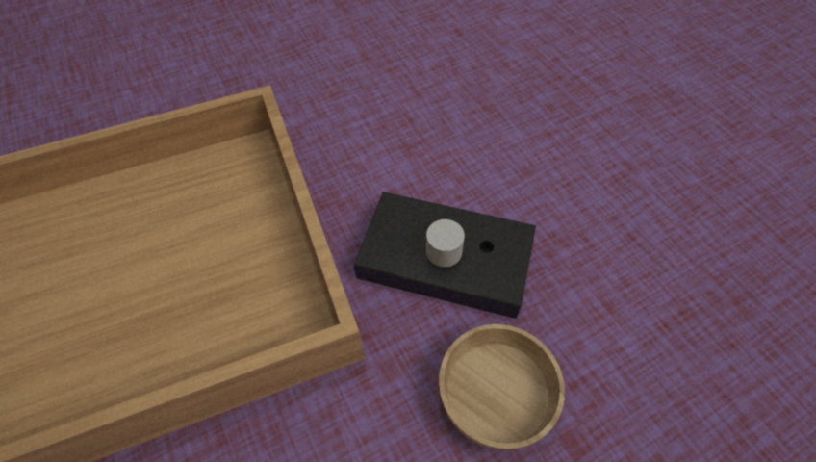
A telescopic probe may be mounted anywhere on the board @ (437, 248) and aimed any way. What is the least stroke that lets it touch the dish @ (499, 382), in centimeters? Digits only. 1.2
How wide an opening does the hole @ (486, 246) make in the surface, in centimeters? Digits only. 0.7
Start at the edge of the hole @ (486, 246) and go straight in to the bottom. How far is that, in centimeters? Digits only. 0.6
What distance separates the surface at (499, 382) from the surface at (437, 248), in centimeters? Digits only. 6.3
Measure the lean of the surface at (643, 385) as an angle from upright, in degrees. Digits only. 90
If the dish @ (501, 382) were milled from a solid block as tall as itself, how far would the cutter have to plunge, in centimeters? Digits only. 1.2
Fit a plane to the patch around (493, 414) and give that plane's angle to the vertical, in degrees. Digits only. 90
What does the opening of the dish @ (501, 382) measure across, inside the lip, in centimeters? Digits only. 4.6
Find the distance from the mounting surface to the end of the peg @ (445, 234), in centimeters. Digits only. 1.4
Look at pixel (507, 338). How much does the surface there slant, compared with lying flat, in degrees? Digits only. 80
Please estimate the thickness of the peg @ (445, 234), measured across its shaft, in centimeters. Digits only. 1.7
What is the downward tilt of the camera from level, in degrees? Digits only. 57
